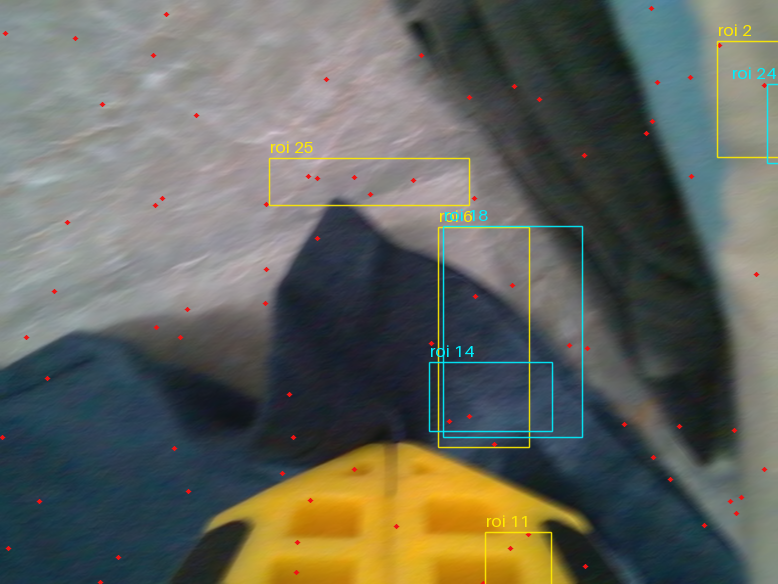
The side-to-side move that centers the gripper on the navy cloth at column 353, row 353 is 1 cm left.
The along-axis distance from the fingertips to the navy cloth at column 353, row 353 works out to 4 cm.
